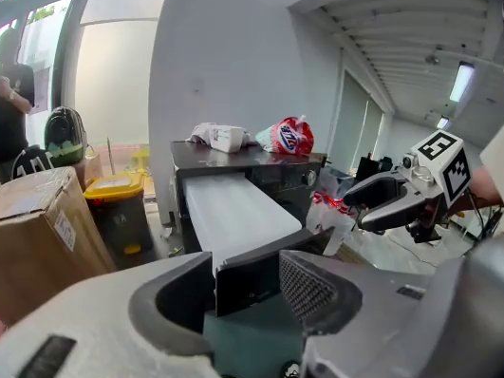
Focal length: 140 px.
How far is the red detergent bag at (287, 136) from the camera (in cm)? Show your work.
True size ≈ 27.5 cm
Edges: (255, 139), (312, 134)
Size in the image = sqrt((312 - 255)^2 + (139 - 134)^2) = 57 px
Distance from the camera = focal length * true size / size in the image = 140 * 27.5 / 57 = 67.5 cm
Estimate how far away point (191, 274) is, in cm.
8.0
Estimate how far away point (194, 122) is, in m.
1.072
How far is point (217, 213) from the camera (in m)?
0.249
